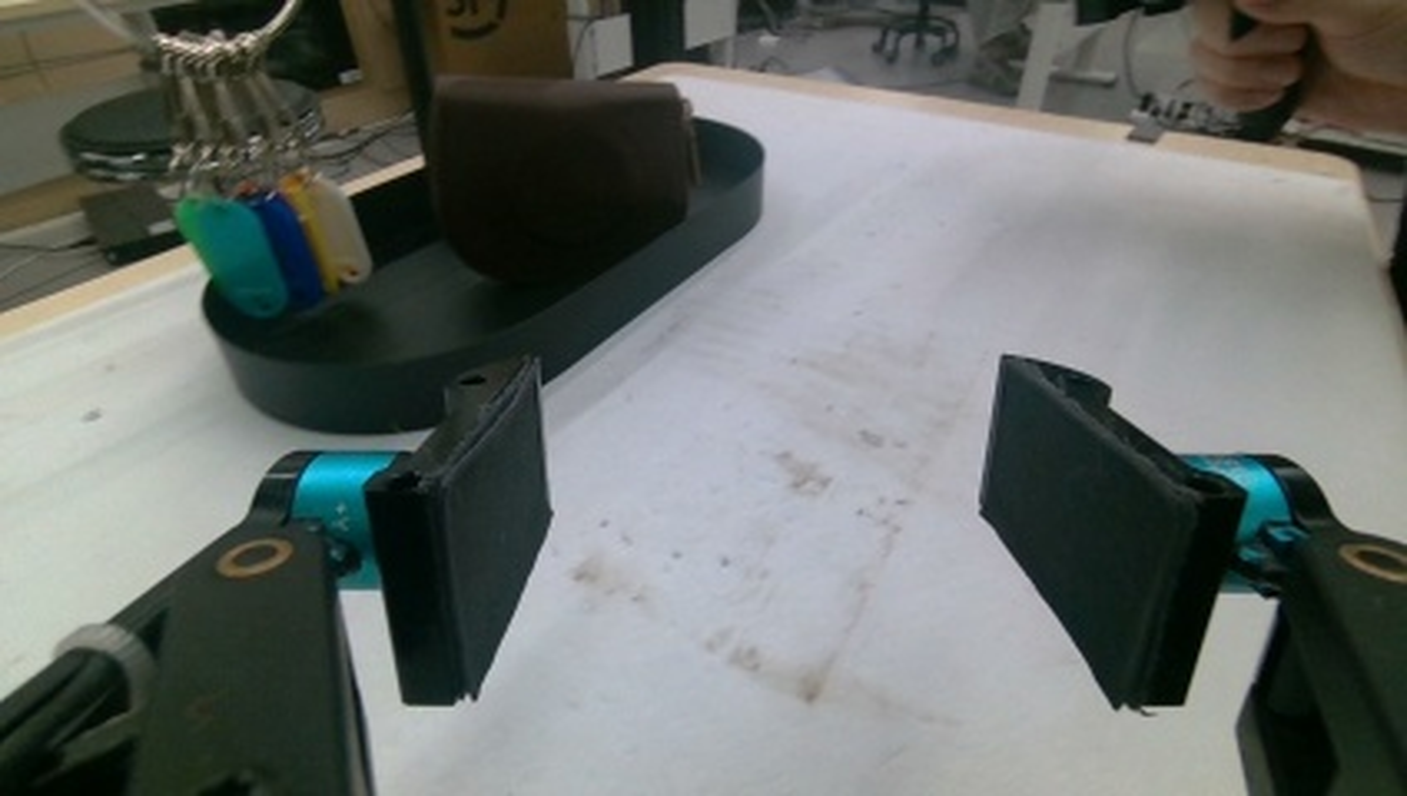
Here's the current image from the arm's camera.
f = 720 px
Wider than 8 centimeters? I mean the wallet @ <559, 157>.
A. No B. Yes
B. Yes
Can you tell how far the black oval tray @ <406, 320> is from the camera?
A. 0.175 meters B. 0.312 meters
B. 0.312 meters
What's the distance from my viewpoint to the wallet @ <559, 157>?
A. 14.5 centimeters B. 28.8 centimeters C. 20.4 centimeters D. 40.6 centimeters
B. 28.8 centimeters
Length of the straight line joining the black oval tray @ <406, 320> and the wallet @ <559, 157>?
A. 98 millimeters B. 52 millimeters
A. 98 millimeters
